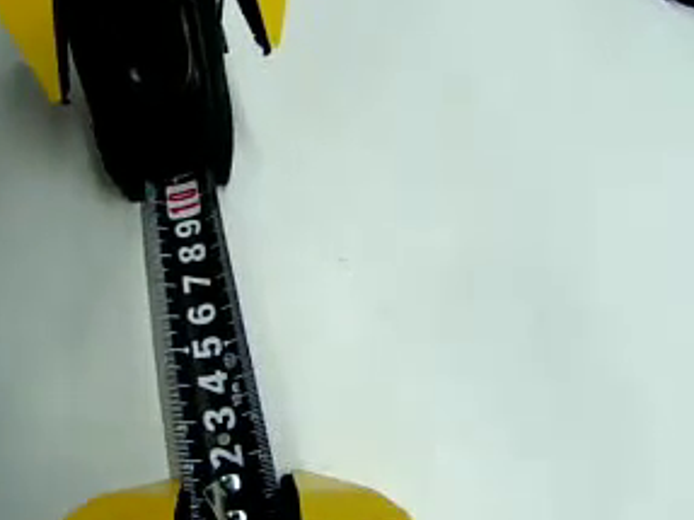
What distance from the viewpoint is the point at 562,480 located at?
0.450 feet

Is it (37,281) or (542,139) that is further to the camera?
(542,139)

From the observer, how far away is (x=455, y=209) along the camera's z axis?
0.588 ft

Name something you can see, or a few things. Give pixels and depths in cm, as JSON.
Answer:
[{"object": "case", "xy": [146, 35], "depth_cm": 12.0}, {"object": "blade", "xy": [204, 337], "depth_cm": 13.4}]

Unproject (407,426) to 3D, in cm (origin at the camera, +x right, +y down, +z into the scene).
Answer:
(1.8, 4.7, 14.0)

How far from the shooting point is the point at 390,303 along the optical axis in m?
0.16

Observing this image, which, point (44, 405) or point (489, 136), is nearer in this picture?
point (44, 405)

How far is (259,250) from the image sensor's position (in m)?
0.16

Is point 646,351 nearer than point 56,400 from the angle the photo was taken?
No

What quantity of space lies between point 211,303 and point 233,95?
96 mm

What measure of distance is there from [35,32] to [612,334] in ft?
0.68

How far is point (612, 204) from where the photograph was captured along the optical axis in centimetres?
19.3

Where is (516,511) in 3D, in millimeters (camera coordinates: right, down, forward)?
(53, 71, 131)

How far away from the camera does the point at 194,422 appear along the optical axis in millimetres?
124

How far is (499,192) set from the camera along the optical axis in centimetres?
18.6

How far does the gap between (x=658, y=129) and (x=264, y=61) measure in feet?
0.66

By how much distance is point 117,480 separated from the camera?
120 millimetres

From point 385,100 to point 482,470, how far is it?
142 millimetres
